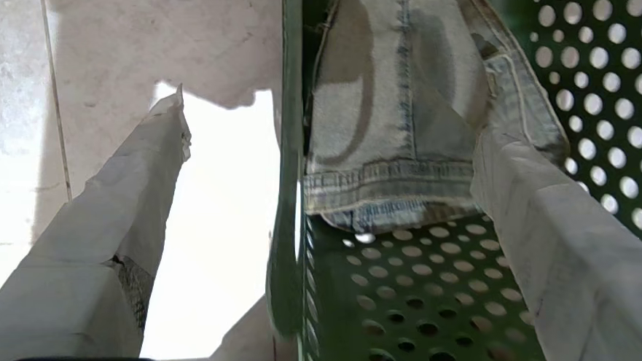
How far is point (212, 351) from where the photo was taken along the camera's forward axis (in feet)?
1.80

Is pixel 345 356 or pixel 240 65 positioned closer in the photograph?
pixel 345 356

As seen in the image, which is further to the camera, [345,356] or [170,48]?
[170,48]

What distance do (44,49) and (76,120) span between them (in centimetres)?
7.6

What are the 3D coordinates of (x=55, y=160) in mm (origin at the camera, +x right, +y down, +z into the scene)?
(-275, -21, 479)

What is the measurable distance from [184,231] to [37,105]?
0.647ft

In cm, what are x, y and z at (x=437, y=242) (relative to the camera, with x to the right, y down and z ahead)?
(10.8, 5.7, 45.5)

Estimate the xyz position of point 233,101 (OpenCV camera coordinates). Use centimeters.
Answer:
(-9.2, -8.4, 49.7)

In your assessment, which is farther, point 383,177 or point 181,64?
point 181,64

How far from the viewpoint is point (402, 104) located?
34.8 centimetres

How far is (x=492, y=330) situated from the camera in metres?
0.35

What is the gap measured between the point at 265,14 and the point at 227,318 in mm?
334

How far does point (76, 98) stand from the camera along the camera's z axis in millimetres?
470

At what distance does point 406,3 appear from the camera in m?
0.34

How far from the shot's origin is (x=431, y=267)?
16.62 inches

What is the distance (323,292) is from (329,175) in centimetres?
9.8

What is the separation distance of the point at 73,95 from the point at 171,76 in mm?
101

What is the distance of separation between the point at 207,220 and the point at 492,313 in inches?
11.49

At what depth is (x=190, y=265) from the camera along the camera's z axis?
0.52 meters

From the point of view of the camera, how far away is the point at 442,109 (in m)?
0.35

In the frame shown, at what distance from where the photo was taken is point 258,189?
507 mm
